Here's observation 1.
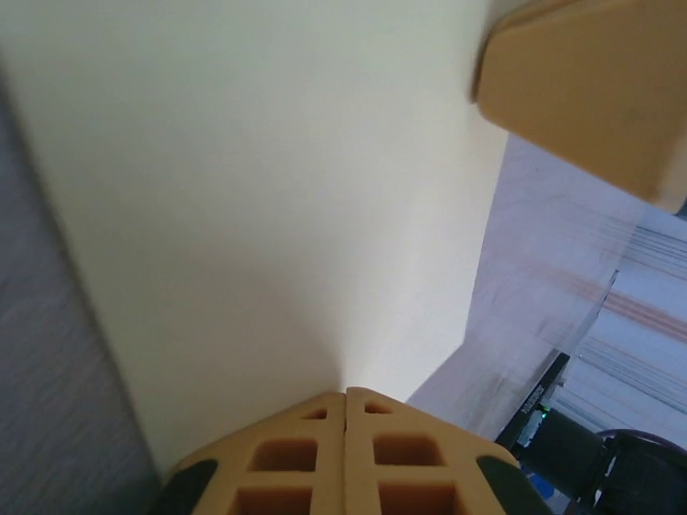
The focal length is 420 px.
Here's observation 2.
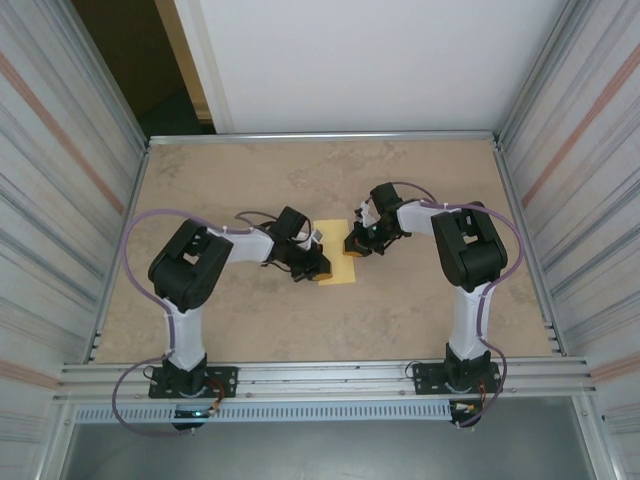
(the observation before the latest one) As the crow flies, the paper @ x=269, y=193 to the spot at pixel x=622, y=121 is 5.7 centimeters.
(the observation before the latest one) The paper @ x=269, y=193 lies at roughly 5.5 centimeters from the camera.
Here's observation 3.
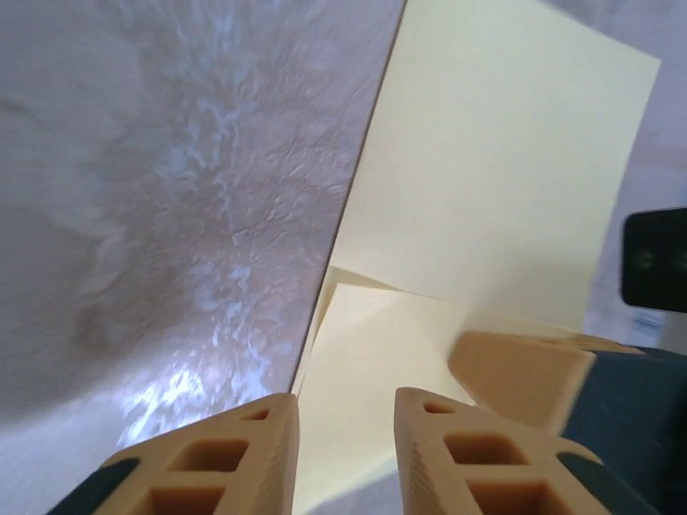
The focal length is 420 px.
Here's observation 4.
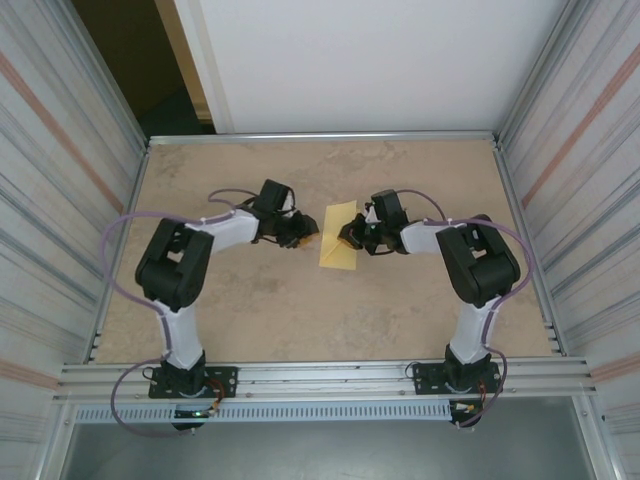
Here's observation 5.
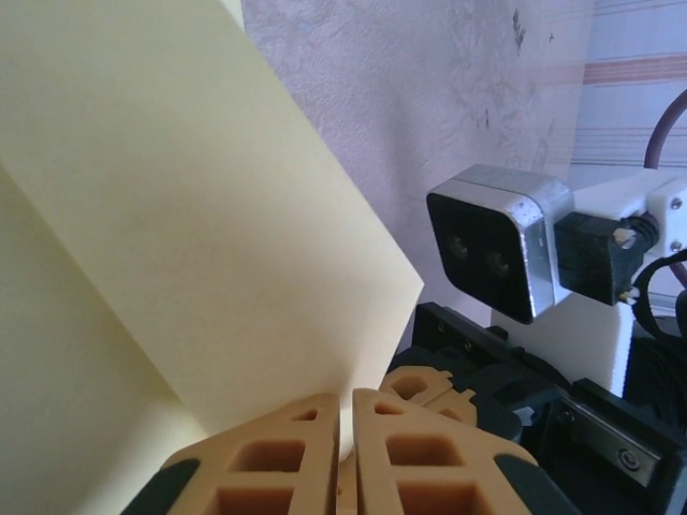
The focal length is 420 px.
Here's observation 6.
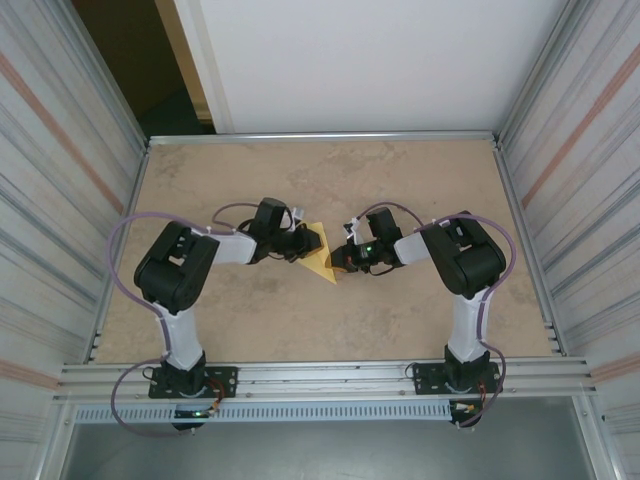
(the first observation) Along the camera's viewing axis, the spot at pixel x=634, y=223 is 47.3 centimeters out.
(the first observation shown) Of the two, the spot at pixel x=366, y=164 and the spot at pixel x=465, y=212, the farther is the spot at pixel x=465, y=212.
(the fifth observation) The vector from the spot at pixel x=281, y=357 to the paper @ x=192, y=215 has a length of 3.7 centimeters.
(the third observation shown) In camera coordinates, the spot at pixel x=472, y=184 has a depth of 17.2 centimeters.
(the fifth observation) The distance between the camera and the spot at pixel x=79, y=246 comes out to 7.2 centimeters.
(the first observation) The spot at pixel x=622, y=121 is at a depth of 6.6 centimeters.
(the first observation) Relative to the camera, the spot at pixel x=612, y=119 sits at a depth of 6.7 centimeters.
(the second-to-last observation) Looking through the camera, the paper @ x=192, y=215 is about 8.1 centimeters away.
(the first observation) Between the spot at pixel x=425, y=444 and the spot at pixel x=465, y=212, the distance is 5.7 centimeters.
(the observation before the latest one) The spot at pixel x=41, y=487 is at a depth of 7.5 centimeters.
